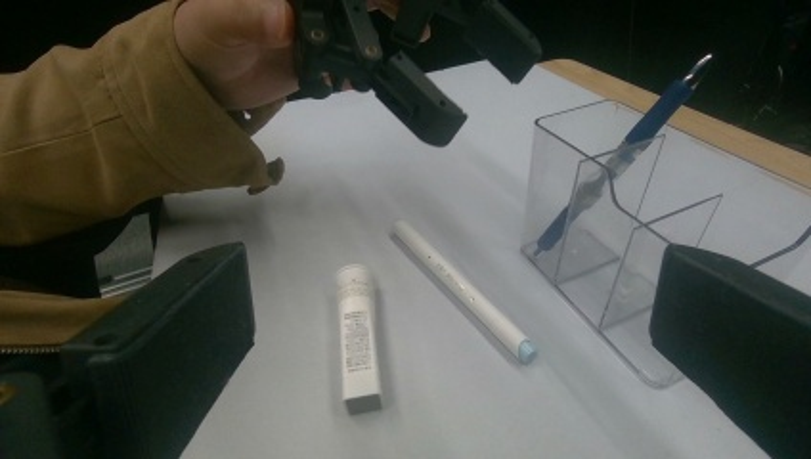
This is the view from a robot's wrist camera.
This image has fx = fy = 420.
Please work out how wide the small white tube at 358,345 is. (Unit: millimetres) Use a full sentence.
The real-world width of the small white tube at 358,345 is close to 20 millimetres.
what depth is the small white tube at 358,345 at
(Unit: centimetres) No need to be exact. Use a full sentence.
Looking through the camera, the small white tube at 358,345 is about 23 centimetres away.
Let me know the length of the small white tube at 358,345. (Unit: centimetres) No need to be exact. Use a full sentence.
Along its longest axis, the small white tube at 358,345 measures 9 centimetres.
